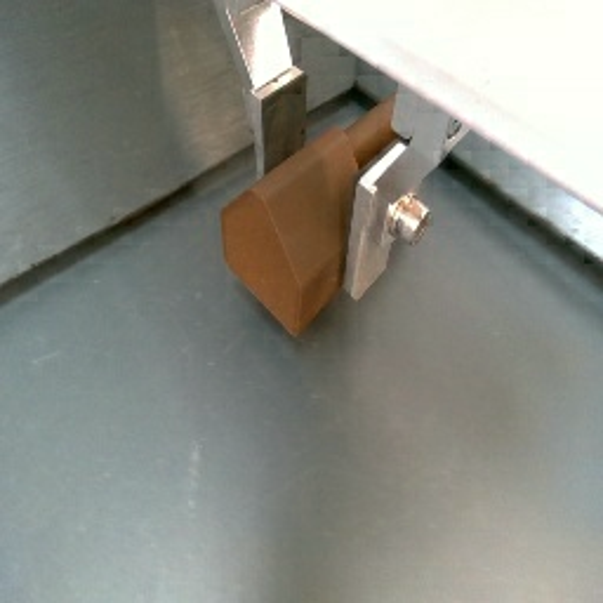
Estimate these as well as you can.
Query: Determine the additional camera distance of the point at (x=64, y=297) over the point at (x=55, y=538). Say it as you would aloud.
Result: four centimetres
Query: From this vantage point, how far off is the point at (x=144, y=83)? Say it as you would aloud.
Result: seventeen centimetres
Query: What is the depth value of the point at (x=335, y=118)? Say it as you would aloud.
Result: twenty-three centimetres
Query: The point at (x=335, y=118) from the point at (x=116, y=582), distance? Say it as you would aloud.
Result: twenty-one centimetres
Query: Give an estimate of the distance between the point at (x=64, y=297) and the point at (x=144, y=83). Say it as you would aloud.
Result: eight centimetres
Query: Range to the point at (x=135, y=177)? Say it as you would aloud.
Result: seventeen centimetres
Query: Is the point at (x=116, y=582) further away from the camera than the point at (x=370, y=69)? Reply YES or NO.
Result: NO
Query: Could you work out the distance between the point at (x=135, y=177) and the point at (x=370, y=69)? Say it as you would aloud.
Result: fifteen centimetres
